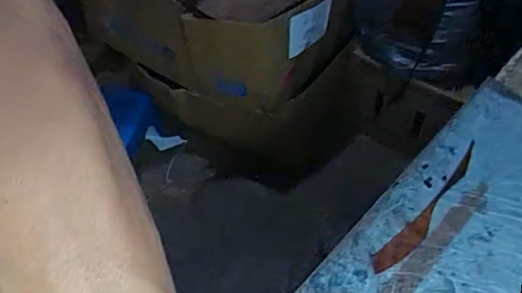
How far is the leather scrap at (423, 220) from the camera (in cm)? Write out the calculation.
Edge pixels: (471, 155), (372, 270)
Real span ≈ 11.8 cm
Span in pixels = √((471 − 372)² + (270 − 155)²) = 152 px
Focal length ≈ 540 px
Distance = focal length × real span ÷ span in pixels = 540 × 11.8 ÷ 152 = 41.9 cm
